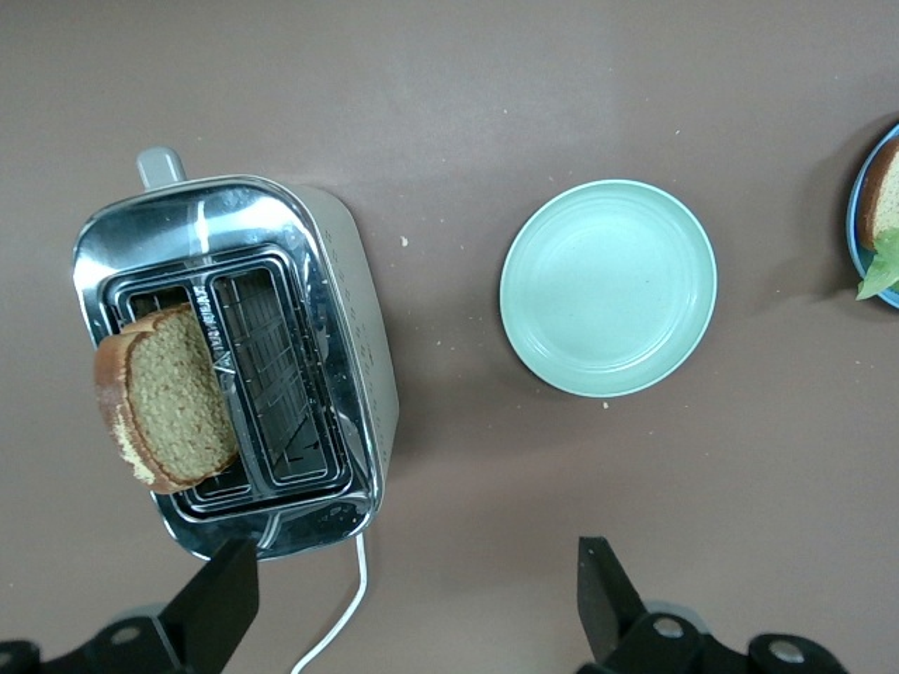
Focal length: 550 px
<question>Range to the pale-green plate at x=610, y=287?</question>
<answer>20.1 in</answer>
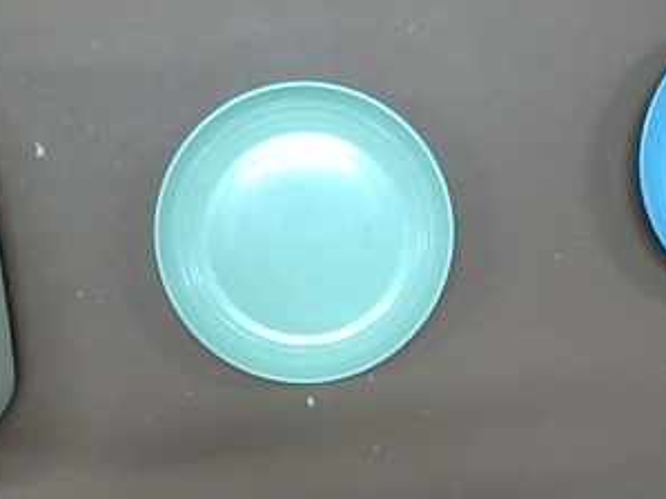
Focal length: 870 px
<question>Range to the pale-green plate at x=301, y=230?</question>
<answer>23.3 in</answer>
